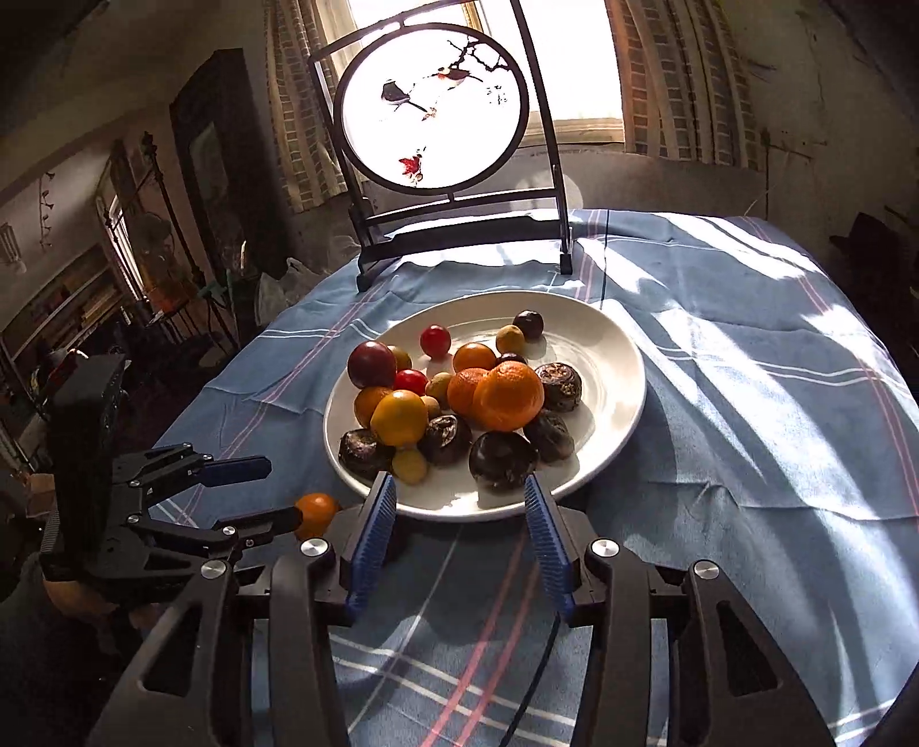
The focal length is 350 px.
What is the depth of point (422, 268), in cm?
56.6
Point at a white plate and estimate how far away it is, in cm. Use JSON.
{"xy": [579, 335], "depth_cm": 31.3}
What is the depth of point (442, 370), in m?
0.334
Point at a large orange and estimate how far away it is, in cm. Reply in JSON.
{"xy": [509, 395], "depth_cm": 20.7}
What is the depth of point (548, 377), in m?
0.252
